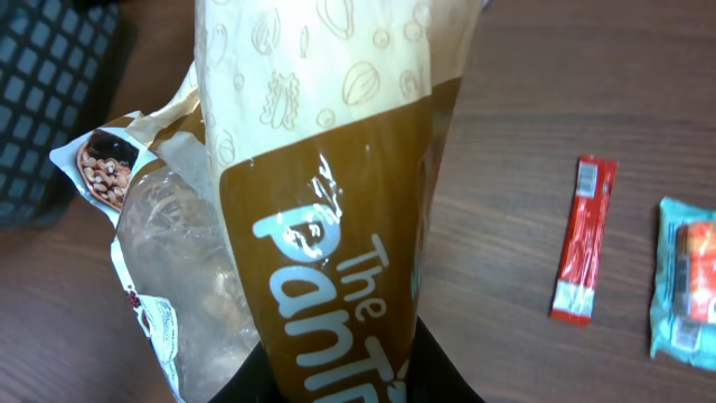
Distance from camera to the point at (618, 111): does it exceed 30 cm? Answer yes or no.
Yes
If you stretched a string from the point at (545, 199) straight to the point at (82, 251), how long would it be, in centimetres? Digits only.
57.3
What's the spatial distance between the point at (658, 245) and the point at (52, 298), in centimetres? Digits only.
69.2
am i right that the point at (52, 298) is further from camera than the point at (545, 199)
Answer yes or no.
Yes
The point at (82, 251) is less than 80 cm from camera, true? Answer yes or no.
Yes
